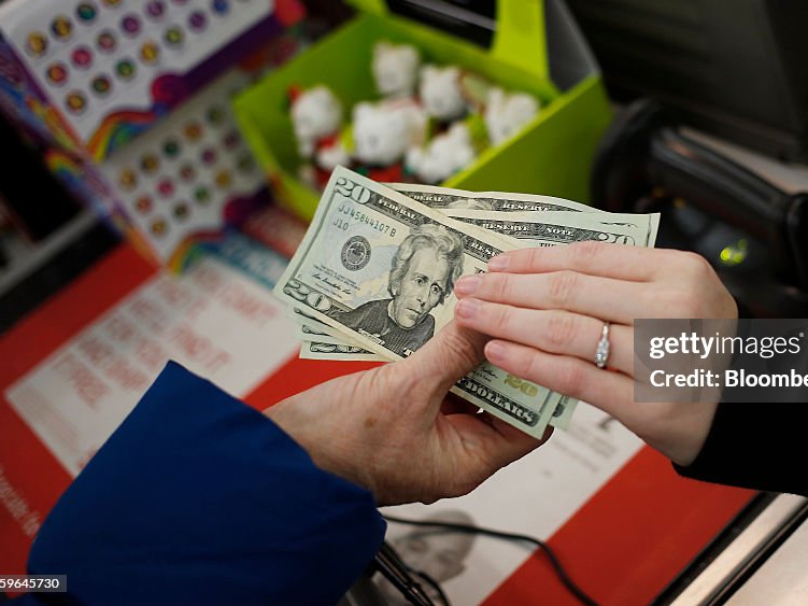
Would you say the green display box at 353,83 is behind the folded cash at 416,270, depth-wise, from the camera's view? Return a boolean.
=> true
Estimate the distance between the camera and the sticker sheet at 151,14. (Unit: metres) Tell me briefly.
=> 0.973 m from the camera.
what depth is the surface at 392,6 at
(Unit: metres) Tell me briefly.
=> About 1.054 m from the camera.
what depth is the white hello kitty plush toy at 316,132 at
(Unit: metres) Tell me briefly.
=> Somewhere near 1.036 m.
